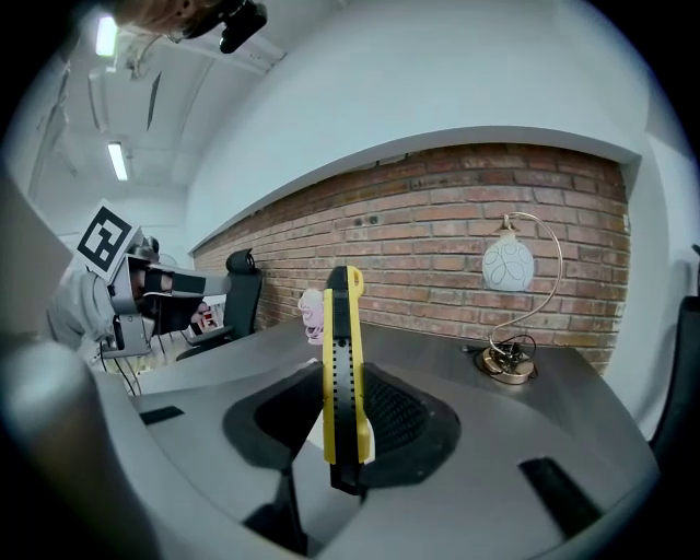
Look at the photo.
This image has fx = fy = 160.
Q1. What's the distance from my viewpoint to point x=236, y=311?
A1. Around 1.038 metres

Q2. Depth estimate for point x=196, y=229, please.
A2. Around 1.884 metres

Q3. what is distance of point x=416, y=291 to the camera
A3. Around 0.587 metres

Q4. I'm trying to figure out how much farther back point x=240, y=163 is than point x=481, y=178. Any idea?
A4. Around 0.561 metres

